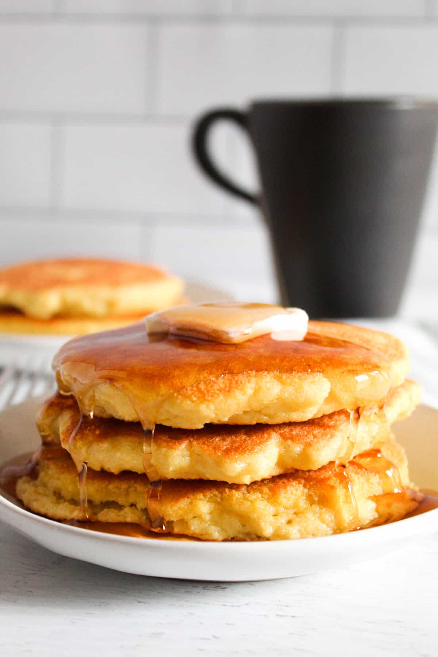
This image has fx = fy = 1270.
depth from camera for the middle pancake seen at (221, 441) About 346 millimeters.
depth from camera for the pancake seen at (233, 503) About 344 millimeters.
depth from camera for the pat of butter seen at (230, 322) About 377 millimeters.
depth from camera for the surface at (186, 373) About 348 millimeters.
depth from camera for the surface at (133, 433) About 357 millimeters.
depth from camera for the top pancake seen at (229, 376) About 345 millimeters.
